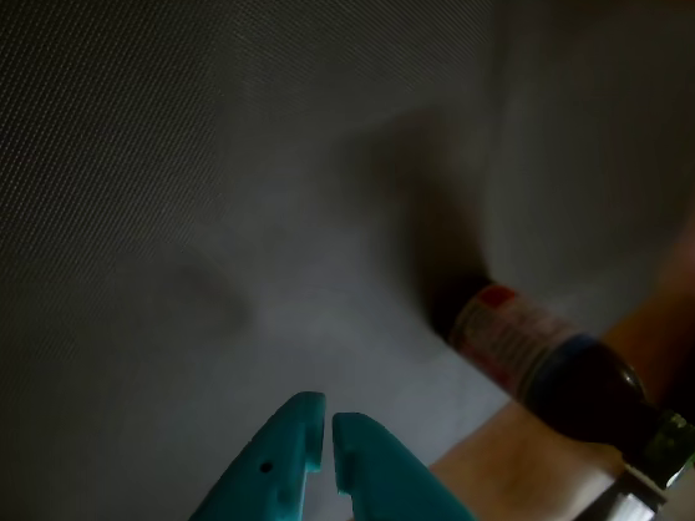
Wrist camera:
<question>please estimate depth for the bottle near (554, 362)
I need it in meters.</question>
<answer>0.182 m</answer>
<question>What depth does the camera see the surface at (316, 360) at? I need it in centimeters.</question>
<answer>18.1 cm</answer>
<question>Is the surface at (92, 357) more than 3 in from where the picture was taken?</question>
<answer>yes</answer>
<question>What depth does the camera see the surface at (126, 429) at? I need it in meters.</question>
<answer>0.147 m</answer>
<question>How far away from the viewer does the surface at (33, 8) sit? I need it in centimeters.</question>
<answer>9.0 cm</answer>
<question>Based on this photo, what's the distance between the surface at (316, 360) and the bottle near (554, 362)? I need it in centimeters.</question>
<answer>9.8 cm</answer>
